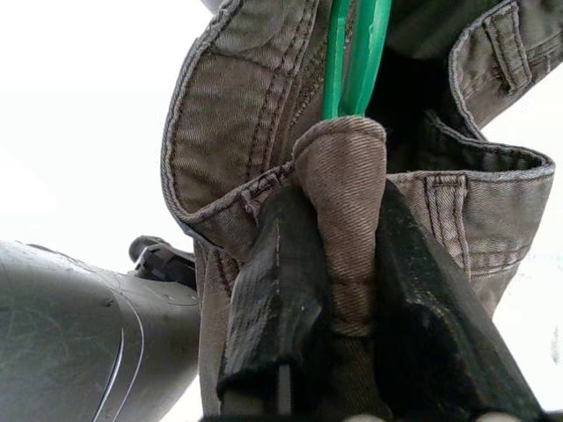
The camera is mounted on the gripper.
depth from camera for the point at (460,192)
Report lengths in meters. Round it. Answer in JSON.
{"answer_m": 0.09}
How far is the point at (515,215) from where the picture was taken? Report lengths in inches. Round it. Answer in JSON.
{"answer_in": 4}
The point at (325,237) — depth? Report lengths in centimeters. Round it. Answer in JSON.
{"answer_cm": 7}
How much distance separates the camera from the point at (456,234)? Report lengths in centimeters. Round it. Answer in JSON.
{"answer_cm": 10}
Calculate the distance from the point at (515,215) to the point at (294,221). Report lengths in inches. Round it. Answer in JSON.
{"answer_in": 3}
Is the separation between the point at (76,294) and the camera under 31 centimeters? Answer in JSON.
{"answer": true}
